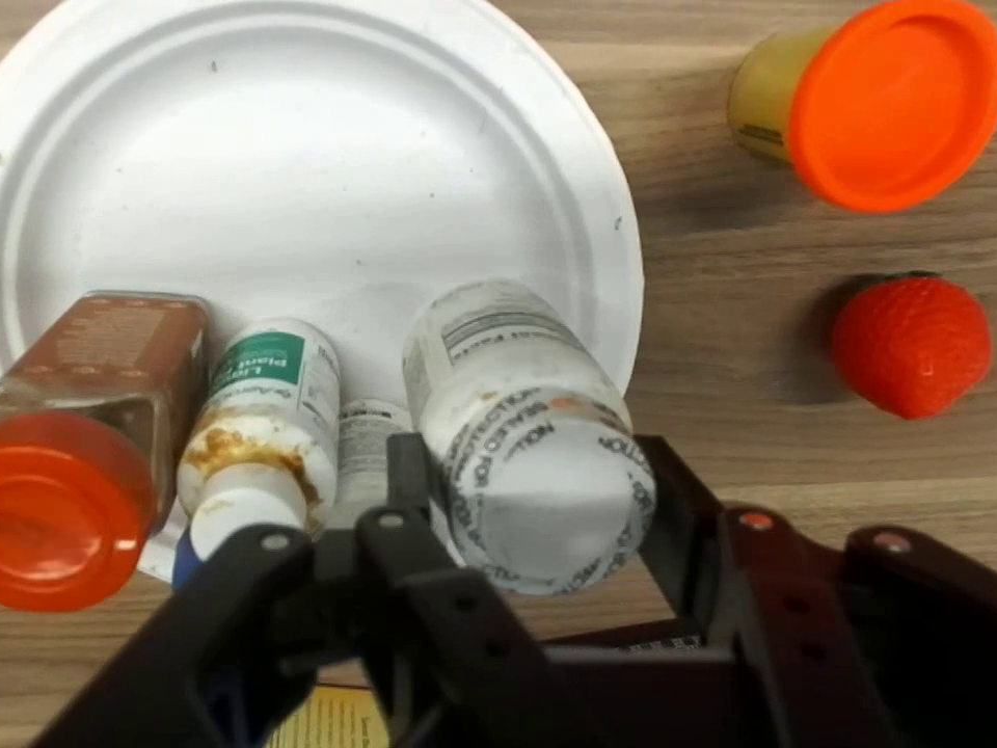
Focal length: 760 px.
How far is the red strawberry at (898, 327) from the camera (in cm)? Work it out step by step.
True size ≈ 4.3 cm
Edges: (867, 289), (958, 398)
Apparent size = sqrt((958 - 867)^2 + (398 - 289)^2) = 142 px
Depth = focal length * true size / apparent size = 760 * 4.3 / 142 = 23.0 cm
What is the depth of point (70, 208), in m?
0.236
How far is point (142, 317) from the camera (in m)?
0.226
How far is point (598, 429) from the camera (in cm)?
13.9
